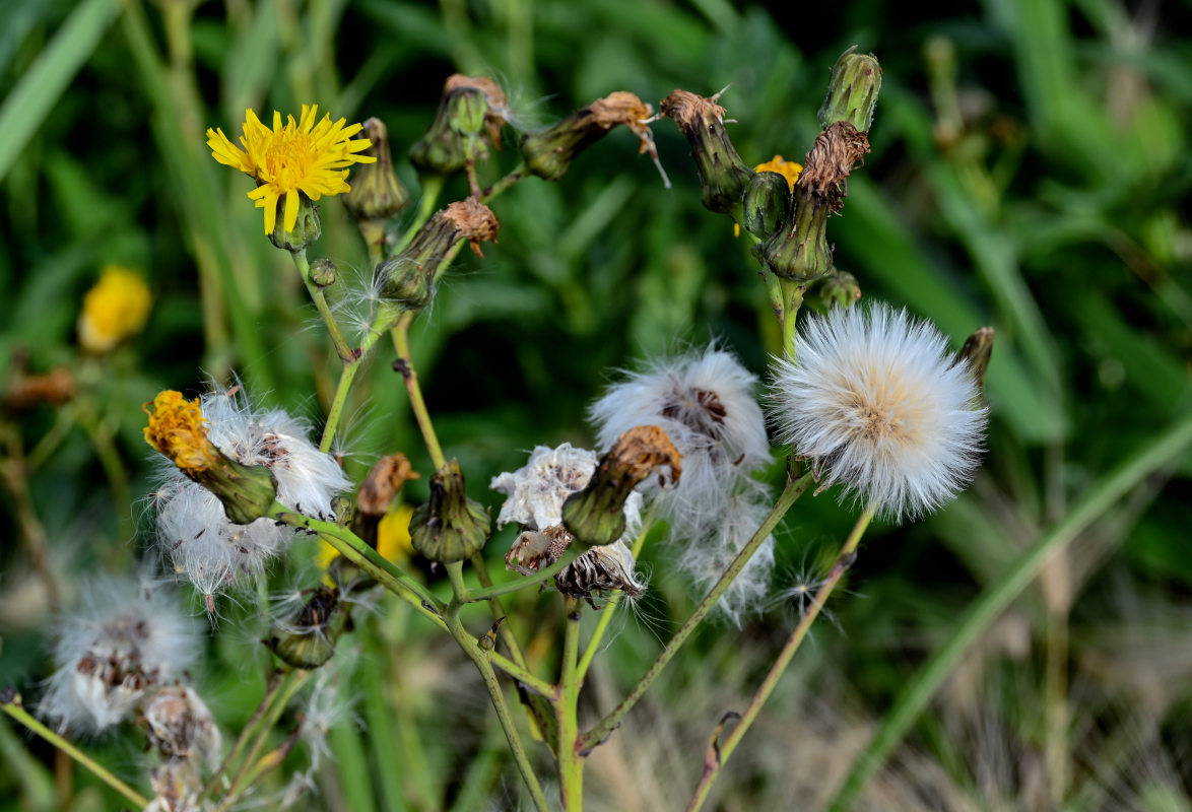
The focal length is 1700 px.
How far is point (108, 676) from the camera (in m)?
0.259
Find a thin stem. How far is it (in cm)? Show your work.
Pixel: (780, 666)
Edges: (689, 811), (872, 511)
Apparent span = √((872 − 689)² + (811 − 511)²) = 351 px
Real span ≈ 4.4 cm
Depth = focal length × real span ÷ apparent span = 1700 × 4.4 ÷ 351 = 21.3 cm
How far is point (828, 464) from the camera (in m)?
0.210
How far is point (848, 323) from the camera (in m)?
0.217
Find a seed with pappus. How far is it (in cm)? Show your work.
Pixel: (881, 409)
Edges: (802, 333), (963, 488)
Apparent span = √((963 − 802)² + (488 − 333)²) = 223 px
Real span ≈ 2.8 cm
Depth = focal length × real span ÷ apparent span = 1700 × 2.8 ÷ 223 = 21.3 cm
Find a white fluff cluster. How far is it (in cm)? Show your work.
Pixel: (708, 464)
Edges: (670, 359), (748, 609)
Apparent span = √((748 − 670)² + (609 − 359)²) = 262 px
Real span ≈ 3.6 cm
Depth = focal length × real span ÷ apparent span = 1700 × 3.6 ÷ 262 = 23.4 cm
